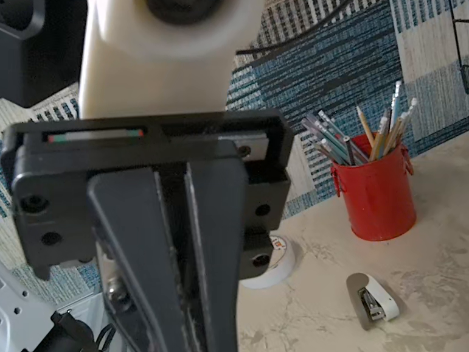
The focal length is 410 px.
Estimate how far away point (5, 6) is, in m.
0.215
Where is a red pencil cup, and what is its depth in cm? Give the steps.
Position in the image: (373, 187)
Edge pixels: (346, 205), (409, 187)
Apparent size = sqrt((409 - 346)^2 + (205 - 187)^2) = 66 px
True size: about 8.4 cm
Distance = focal length * true size / apparent size = 410 * 8.4 / 66 = 52.2 cm
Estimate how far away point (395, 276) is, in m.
0.507
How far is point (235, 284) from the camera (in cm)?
12.6
